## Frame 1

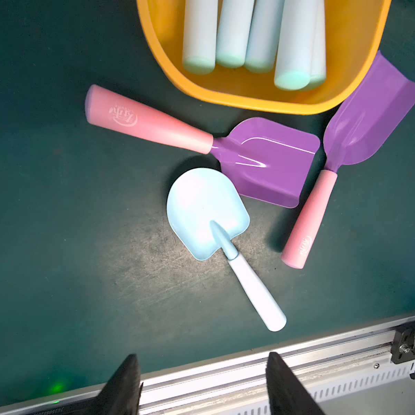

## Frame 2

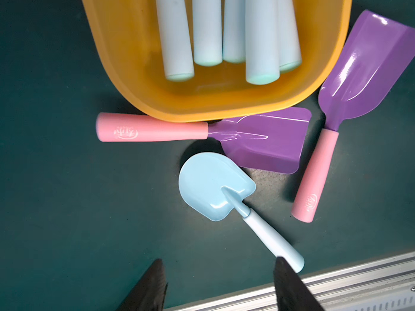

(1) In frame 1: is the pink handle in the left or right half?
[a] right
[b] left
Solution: [b]
